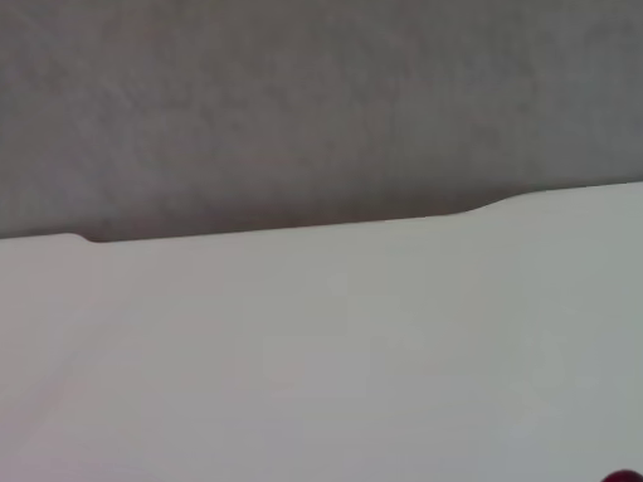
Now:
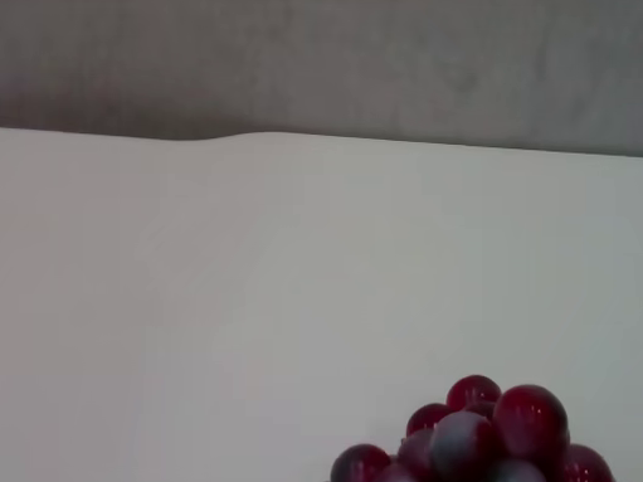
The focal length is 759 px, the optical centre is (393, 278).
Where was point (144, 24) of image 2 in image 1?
[414, 123]
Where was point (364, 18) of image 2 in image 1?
[608, 76]
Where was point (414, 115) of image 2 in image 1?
out of view
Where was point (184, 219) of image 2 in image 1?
[470, 282]
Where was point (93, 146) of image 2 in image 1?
[385, 232]
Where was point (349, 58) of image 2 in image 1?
[597, 115]
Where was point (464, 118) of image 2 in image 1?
out of view
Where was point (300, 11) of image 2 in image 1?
[547, 84]
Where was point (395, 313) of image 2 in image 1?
out of view
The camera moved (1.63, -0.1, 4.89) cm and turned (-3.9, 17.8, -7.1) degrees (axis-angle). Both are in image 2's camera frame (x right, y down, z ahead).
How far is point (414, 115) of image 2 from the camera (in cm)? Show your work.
In image 1: out of view, so can't triangulate
Depth by eye ≈ 48.8 cm
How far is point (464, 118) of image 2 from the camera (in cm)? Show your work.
In image 1: out of view, so can't triangulate
Depth by eye ≈ 48.5 cm
